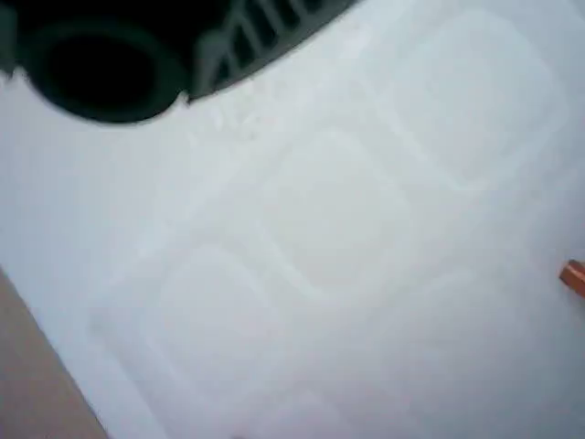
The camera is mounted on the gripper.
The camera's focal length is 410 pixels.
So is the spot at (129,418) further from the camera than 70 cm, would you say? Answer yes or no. No.
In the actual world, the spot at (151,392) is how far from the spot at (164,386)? The spot at (151,392) and the spot at (164,386) are 1.0 cm apart.
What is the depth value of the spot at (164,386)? Seen from the camera, the spot at (164,386) lies at a depth of 30.8 cm.
